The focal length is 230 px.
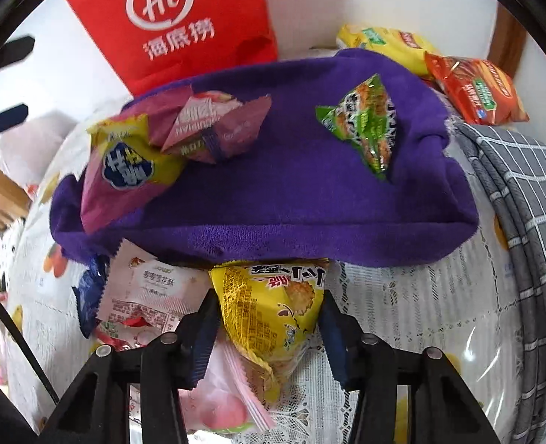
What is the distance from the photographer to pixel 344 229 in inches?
4.10

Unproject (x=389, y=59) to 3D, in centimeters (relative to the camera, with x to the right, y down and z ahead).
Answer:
(12.5, -17.8, 17.6)

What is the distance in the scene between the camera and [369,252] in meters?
0.111

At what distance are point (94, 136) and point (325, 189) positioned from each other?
0.178 meters

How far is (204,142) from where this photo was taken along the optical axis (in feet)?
0.470

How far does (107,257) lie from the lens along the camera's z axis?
0.497ft

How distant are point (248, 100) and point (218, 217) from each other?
14.4cm

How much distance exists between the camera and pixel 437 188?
0.357 feet

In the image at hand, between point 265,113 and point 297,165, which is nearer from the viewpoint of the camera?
point 265,113

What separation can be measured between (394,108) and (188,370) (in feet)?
0.606

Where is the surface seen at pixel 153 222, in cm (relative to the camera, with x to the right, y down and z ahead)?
(-9.7, -0.1, 16.8)

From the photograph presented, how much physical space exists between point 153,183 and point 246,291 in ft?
0.362

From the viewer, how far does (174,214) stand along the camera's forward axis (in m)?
0.168

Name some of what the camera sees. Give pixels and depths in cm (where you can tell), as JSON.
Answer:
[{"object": "purple towel", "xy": [302, 206], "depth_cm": 15.3}, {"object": "yellow cracker packet", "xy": [272, 310], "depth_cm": 9.0}, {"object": "lace tablecloth", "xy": [395, 318]}]

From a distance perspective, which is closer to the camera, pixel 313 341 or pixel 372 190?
pixel 313 341

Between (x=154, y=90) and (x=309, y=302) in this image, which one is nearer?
(x=309, y=302)

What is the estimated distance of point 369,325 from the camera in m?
0.114

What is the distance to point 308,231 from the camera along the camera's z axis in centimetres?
10.7
